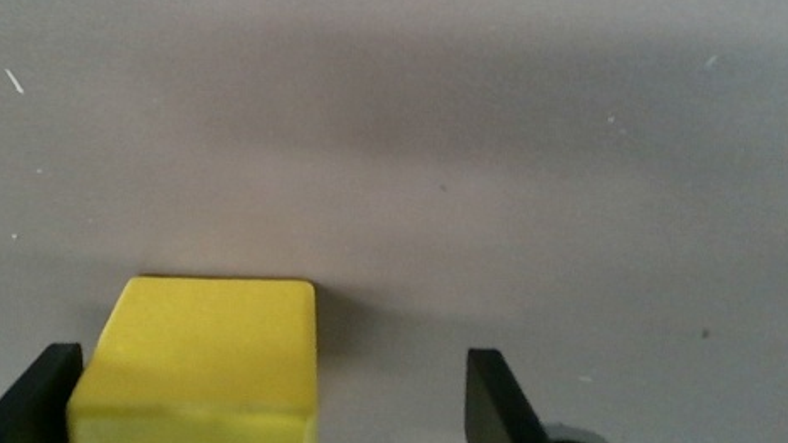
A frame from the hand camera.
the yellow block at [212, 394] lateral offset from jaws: left: 0.5 inches
